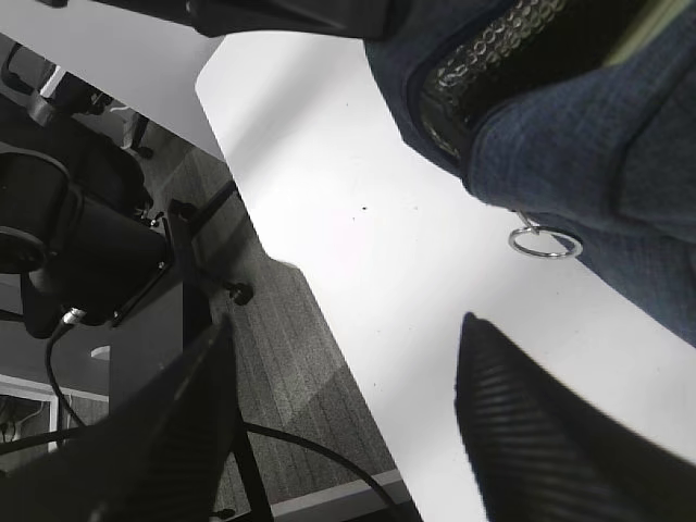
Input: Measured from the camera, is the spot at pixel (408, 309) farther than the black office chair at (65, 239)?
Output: no
